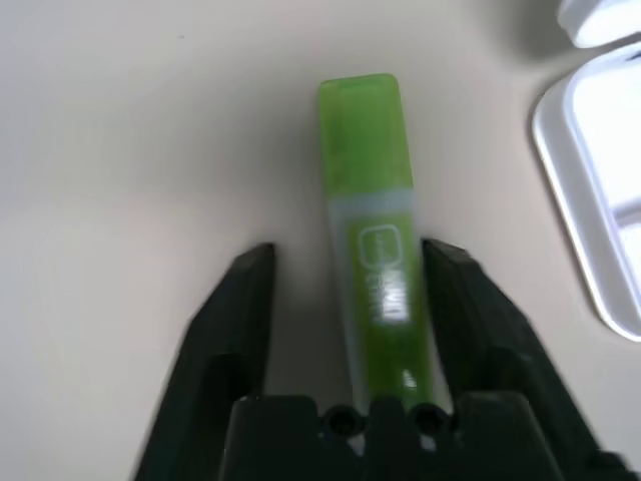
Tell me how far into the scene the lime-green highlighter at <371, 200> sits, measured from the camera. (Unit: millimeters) 115
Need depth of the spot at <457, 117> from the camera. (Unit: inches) 5.0
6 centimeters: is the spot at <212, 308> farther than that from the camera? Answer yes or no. Yes
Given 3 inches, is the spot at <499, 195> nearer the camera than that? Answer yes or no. No
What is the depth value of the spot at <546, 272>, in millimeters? 125
